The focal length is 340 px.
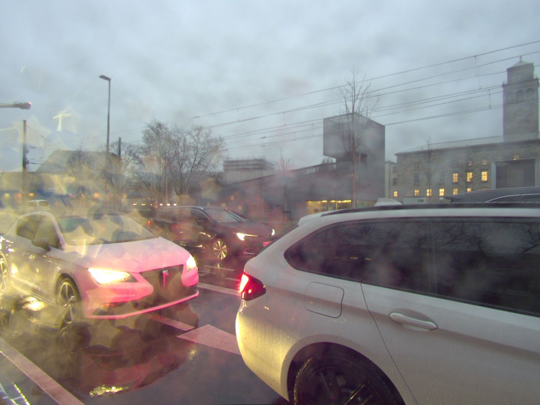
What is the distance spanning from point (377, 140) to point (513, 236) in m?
48.9

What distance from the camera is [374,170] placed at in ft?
154

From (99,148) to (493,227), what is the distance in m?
80.2

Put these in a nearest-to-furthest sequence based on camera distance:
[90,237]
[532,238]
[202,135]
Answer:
1. [532,238]
2. [90,237]
3. [202,135]

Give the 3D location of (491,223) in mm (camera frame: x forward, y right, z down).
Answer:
(1732, 1108, 101)

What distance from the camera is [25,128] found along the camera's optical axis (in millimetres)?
32796

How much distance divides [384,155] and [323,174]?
10.7 metres

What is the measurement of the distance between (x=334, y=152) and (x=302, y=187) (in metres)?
6.58

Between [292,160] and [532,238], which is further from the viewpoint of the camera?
[292,160]

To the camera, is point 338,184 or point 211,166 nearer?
point 338,184

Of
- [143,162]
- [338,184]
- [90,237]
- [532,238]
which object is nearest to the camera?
[532,238]

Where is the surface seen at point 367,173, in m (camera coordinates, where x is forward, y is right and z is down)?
(45.31, 12.93, -3.67)

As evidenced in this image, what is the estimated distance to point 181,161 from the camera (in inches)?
2769

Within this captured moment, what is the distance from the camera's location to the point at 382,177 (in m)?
49.0

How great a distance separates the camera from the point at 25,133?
32793mm

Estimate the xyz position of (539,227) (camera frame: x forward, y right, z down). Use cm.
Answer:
(161, 125, 11)

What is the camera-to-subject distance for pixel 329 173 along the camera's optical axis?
4498 centimetres

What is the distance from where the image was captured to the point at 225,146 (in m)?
78.3

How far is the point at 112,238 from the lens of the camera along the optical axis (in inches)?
234

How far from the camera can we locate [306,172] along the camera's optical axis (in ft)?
155

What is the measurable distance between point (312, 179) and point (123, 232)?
136ft

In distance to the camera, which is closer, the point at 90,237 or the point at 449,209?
the point at 449,209

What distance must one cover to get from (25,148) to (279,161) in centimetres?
2619
